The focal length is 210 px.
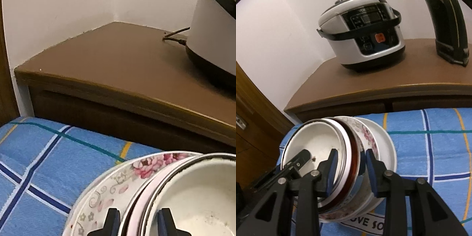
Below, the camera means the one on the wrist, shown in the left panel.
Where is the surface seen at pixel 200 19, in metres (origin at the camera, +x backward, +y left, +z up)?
(-0.272, -0.118, 0.159)

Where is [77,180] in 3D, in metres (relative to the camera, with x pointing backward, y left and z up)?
(-0.194, 0.041, -0.060)

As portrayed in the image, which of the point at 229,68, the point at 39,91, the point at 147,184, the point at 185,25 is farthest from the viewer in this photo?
the point at 185,25

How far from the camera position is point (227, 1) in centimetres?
20.6

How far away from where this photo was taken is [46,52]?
1.128 ft

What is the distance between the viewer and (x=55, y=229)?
153 mm

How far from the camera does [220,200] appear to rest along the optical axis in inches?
4.78

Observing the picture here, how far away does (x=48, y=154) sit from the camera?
0.216 meters

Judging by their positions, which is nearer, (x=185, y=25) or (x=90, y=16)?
(x=90, y=16)

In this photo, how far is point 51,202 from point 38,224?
0.025 meters

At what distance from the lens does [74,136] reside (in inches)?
9.54

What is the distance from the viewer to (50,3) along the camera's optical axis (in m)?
0.309

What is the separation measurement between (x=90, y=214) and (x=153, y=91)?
0.564 ft

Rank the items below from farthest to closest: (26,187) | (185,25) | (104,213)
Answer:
(185,25)
(26,187)
(104,213)

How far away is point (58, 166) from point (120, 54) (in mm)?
227

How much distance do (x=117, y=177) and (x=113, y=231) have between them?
73 mm

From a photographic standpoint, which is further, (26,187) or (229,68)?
(229,68)

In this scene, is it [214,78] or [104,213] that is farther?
[214,78]

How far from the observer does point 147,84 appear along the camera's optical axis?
0.268 metres

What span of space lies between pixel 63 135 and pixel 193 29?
0.253m

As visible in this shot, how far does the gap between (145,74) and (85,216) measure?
0.218m

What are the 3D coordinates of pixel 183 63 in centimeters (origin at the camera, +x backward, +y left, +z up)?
(-34.8, -11.5, 10.1)

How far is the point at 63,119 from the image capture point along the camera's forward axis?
31.8 centimetres
